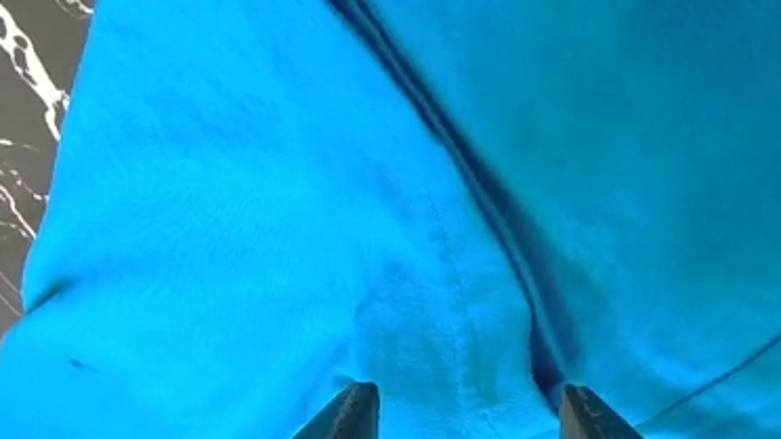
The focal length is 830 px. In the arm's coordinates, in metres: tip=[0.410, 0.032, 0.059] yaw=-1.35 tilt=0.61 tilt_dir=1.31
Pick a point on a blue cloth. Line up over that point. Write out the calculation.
Blue cloth: at (769, 162)
Going straight down, the gripper lands at: (566, 297)
Error right in the picture ≈ 0.035 m
Error up in the picture ≈ 0.039 m
Picture right, in the arm's axes = (cos(yaw), sin(yaw)) = (cos(-1.35), sin(-1.35)) = (0.219, -0.976)
Picture up, in the arm's axes = (-sin(yaw), cos(yaw)) = (0.976, 0.219)
Move = error right × picture right + error up × picture up = 0.035 × (0.219, -0.976) + 0.039 × (0.976, 0.219) = (0.046, -0.026) m
New position = tip + move = (0.410, 0.032) + (0.046, -0.026) = (0.456, 0.006) m
Distance to move = √(0.046² + (-0.026)²) = 0.053 m
Already lined up (within 0.02 m)? 0.053 ≥ 0.02, so no
